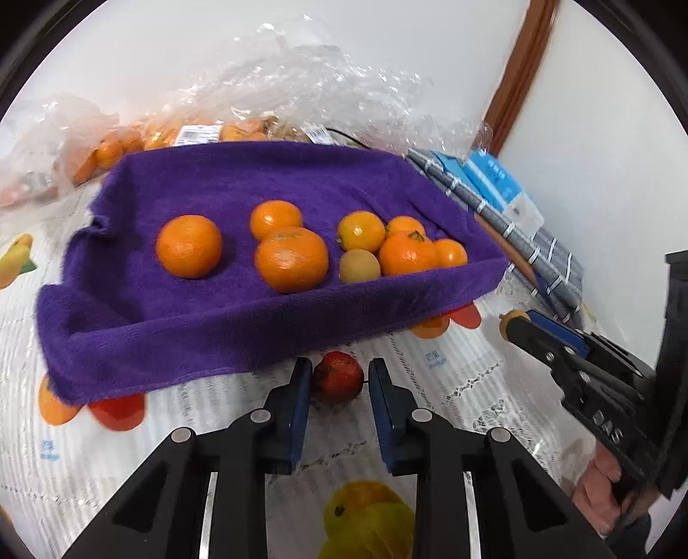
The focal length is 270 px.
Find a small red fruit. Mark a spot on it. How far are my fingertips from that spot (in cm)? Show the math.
Where the fingertips would meet: pixel (339, 367), depth ≈ 13.1 cm
Small red fruit: pixel (338, 374), depth ≈ 11.4 cm
Forward = object depth − fingertip depth = 11.4 − 13.1 = -1.7 cm
Right of the fingertips ≈ 0.0 cm
Down from the fingertips ≈ -0.1 cm
Straight-line distance = √(forward² + right² + down²) = √((-1.7)² + 0.0² + (-0.1)²) = 1.7 cm
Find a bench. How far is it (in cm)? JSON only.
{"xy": [465, 387], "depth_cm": 15.5}
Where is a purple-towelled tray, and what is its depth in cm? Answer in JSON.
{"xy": [241, 332], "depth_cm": 10.7}
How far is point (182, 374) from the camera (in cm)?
10.5
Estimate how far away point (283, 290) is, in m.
0.147
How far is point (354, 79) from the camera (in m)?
0.321
